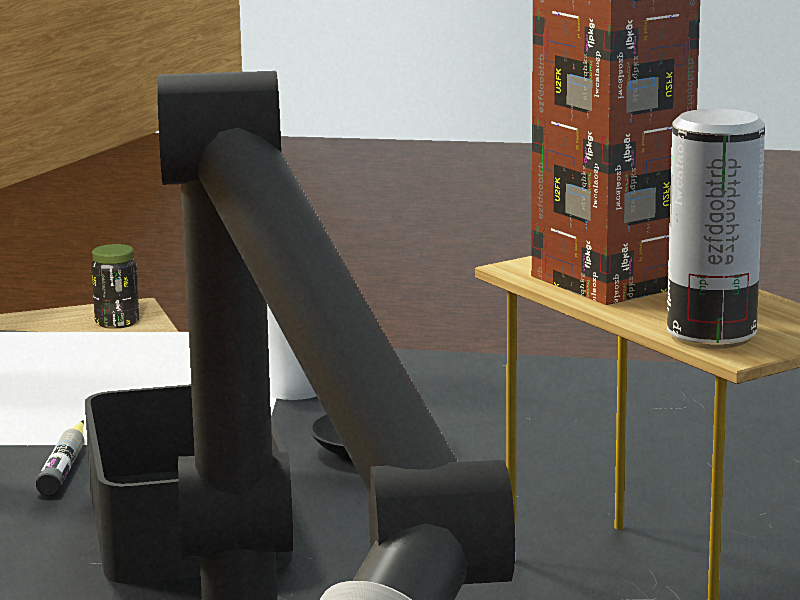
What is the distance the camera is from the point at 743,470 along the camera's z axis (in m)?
1.537

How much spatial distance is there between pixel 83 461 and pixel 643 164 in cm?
56.3

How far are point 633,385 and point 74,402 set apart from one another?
481 millimetres

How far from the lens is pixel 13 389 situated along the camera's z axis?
173.7 cm

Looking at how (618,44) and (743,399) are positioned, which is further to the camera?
(743,399)

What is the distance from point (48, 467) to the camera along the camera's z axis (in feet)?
4.967

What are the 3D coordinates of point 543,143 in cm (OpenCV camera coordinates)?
(9.2, -10.0, 127.9)

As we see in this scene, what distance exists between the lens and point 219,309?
1.137 meters

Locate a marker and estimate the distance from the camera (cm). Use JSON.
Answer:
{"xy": [61, 460], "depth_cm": 153.0}

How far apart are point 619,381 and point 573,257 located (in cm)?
16.0

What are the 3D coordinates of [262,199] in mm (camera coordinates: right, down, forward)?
(-74, -54, 1067)

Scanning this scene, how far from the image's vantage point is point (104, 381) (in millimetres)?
1753

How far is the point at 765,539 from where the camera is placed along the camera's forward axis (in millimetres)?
1415

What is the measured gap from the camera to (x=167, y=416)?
5.021 ft

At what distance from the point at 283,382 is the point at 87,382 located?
184mm

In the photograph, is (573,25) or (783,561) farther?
(783,561)

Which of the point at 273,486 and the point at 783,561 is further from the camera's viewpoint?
the point at 783,561

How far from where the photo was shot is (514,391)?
4.421ft
